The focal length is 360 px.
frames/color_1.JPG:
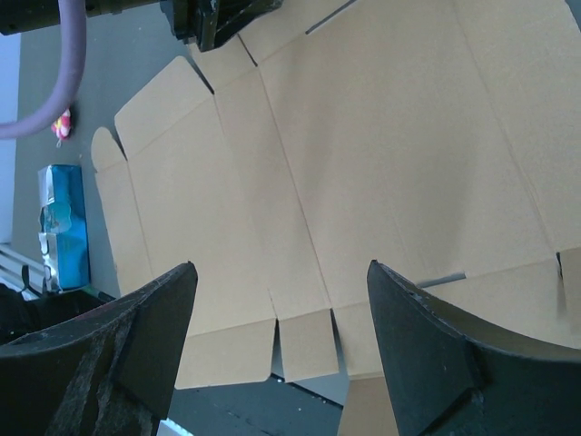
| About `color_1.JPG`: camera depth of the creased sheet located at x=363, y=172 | 31.5 cm |
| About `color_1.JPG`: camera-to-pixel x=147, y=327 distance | 9.8 cm |
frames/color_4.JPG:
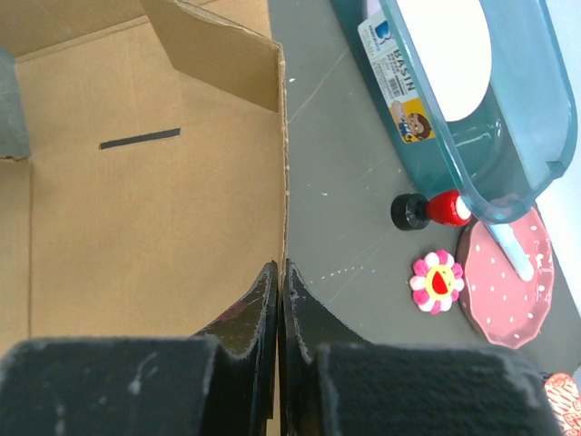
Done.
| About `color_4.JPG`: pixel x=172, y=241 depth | 19.8 cm |
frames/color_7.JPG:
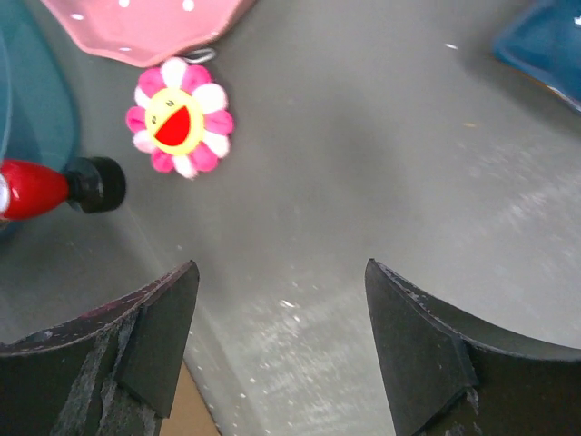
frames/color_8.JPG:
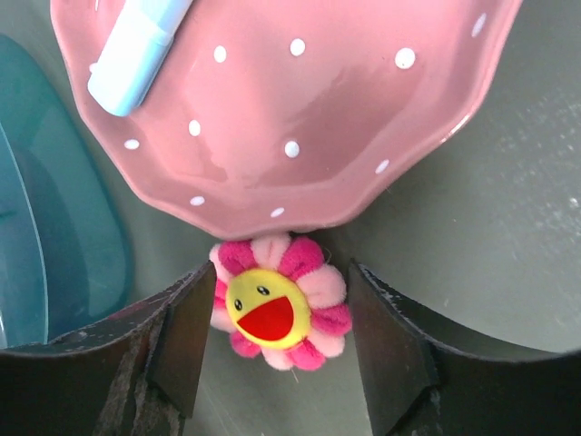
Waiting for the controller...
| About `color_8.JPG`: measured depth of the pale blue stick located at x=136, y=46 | 14.8 cm |
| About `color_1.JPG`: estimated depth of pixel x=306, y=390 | 35.0 cm |
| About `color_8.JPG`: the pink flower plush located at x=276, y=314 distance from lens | 15.1 cm |
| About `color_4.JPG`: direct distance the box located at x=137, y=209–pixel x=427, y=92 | 25.4 cm |
